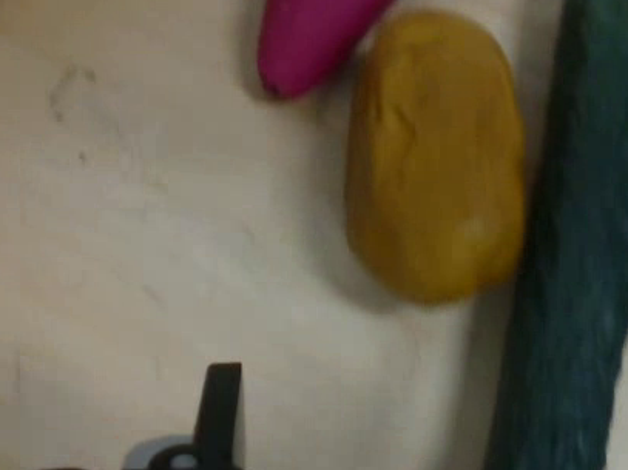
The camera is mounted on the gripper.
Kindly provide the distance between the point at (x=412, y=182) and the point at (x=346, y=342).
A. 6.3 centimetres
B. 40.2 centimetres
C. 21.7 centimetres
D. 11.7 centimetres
A.
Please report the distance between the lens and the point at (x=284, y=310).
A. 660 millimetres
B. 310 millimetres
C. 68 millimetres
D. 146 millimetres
B.
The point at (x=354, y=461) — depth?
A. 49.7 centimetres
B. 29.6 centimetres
B.
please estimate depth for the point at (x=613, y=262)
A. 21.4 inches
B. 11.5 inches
B.
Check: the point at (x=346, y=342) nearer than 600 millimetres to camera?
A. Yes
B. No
A.
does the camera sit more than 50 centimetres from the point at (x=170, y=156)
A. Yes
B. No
B.
